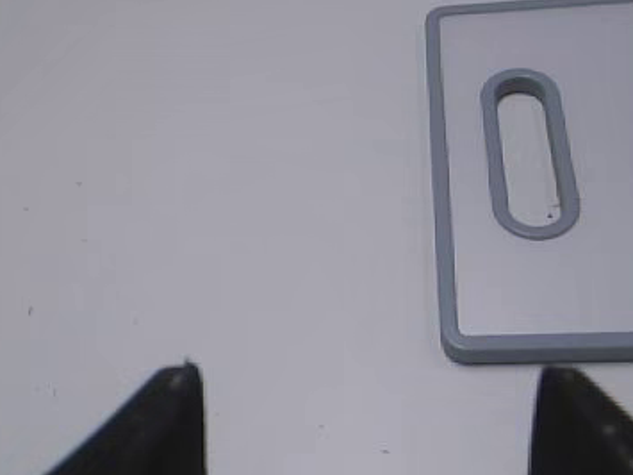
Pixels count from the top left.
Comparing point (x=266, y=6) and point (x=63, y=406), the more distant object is point (x=266, y=6).
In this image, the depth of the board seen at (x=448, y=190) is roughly 42 centimeters.
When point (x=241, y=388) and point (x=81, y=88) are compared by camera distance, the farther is point (x=81, y=88).
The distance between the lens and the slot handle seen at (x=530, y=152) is 43 centimeters.
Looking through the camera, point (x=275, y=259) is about 42 centimeters away.
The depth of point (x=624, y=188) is 40 centimeters.
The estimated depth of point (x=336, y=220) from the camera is 42 centimeters.
